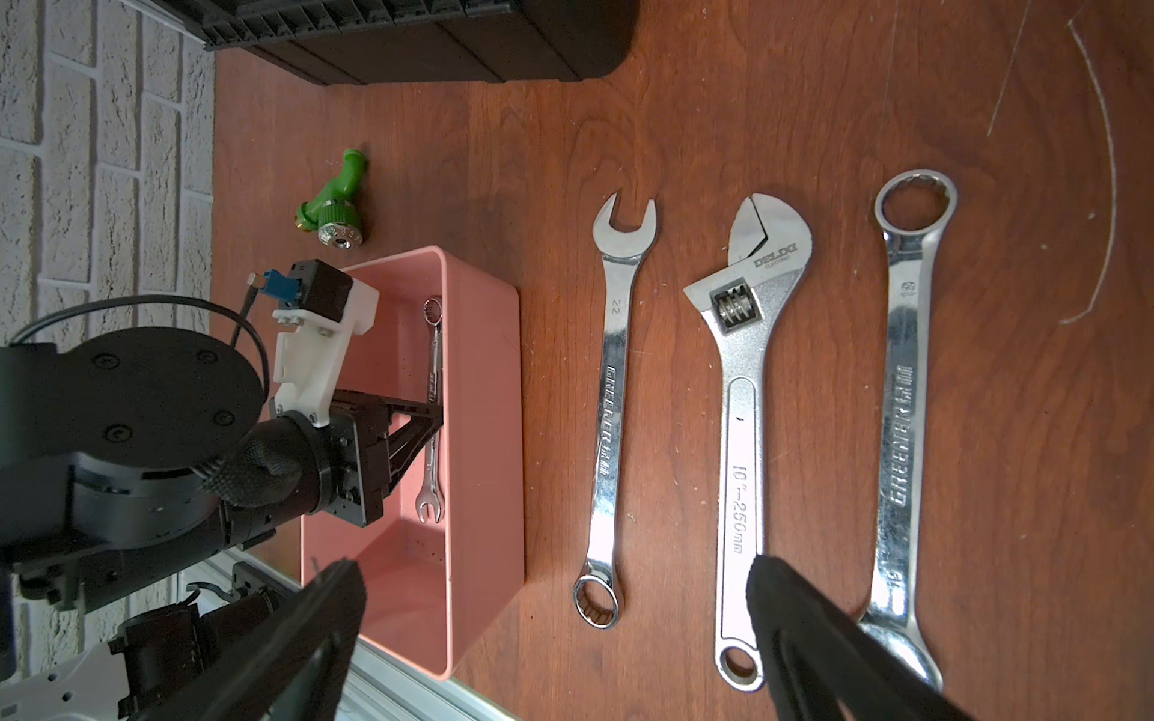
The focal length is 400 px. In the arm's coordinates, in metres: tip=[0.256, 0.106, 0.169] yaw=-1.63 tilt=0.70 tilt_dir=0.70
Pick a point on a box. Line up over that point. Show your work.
Box: pixel (482, 436)
Going straight down, the gripper lands at: (704, 459)
Offset right in the image ≈ -0.124 m
Offset up in the image ≈ 0.008 m
Image right, in the arm's axes = (cos(yaw), sin(yaw)) = (cos(-1.63), sin(-1.63)) = (-0.059, -0.998)
Image up, in the arm's axes = (-sin(yaw), cos(yaw)) = (0.998, -0.059)
Move = offset right × image right + offset up × image up = -0.124 × (-0.059, -0.998) + 0.008 × (0.998, -0.059) = (0.015, 0.123) m
New position = tip + move = (0.256, 0.106) + (0.015, 0.123) = (0.271, 0.229) m
Distance to move = √(0.015² + 0.123²) = 0.124 m
Lined up to begin with (within 0.02 m)? 0.124 ≥ 0.02, so no
